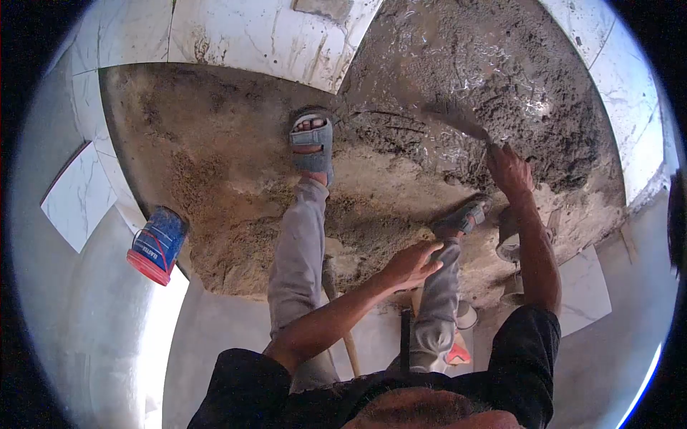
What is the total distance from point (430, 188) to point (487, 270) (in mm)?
847

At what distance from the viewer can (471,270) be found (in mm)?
1166

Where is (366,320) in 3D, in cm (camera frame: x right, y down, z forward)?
(11.3, 66.1, 139.9)

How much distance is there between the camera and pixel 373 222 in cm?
81.3

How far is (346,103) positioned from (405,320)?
55.6 cm

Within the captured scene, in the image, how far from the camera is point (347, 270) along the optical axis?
115.9cm

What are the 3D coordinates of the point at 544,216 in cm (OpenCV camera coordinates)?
(89.5, -3.3, 71.1)

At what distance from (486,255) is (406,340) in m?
0.806

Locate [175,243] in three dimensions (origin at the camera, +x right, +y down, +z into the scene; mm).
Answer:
(-981, 111, 952)

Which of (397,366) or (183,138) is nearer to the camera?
(397,366)

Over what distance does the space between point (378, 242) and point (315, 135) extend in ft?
1.573

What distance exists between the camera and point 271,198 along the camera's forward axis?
795 millimetres

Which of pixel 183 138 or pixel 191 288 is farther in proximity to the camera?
pixel 191 288

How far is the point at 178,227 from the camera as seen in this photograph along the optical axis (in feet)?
3.225

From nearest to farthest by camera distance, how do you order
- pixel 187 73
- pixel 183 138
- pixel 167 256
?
1. pixel 187 73
2. pixel 183 138
3. pixel 167 256

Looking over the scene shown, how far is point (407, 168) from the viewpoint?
641mm

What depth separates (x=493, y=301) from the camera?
1516mm

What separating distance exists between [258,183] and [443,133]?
2.091ft

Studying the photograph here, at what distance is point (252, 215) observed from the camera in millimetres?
905

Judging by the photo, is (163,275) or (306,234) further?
(163,275)

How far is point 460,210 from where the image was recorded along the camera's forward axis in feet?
2.329

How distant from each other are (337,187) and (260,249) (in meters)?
0.520

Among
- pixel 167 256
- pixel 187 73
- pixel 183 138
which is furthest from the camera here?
pixel 167 256
